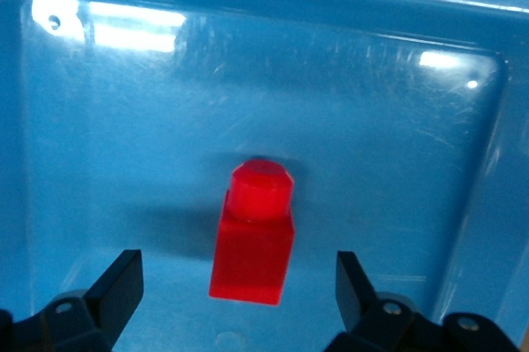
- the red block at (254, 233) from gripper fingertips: 3.0cm
